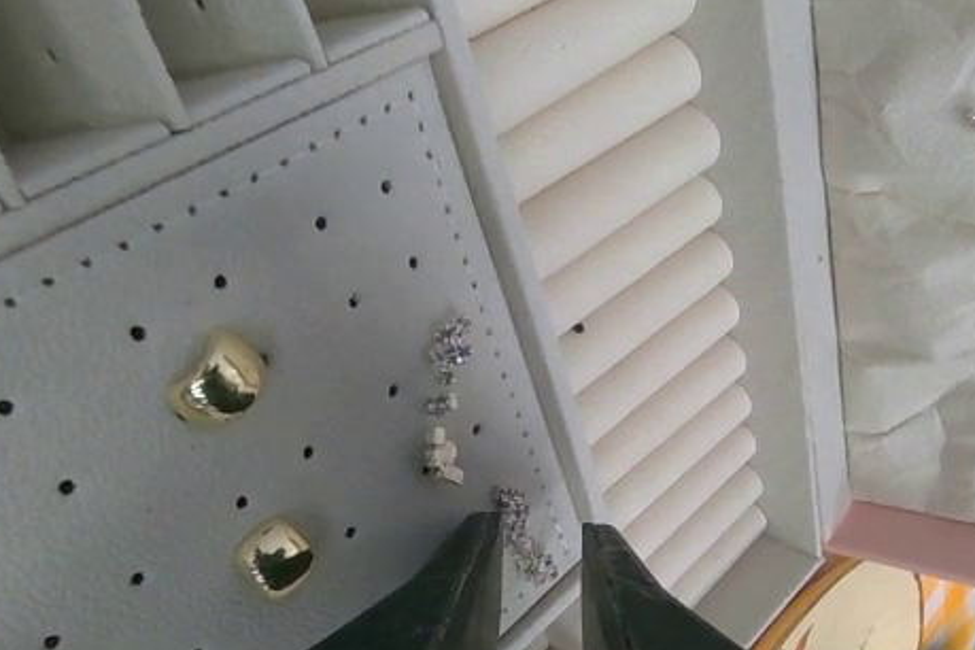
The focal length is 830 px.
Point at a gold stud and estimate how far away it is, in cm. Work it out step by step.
Pixel: (224, 383)
Opposite edges: (193, 422), (249, 344)
Span in pixels = √((249 − 193)² + (422 − 344)²) = 96 px
Actual span ≈ 1.2 cm
Distance from the camera = focal length × actual span / span in pixels = 830 × 1.2 / 96 = 10.4 cm
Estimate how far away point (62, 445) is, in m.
0.096
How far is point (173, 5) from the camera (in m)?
0.111
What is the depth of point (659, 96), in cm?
16.0
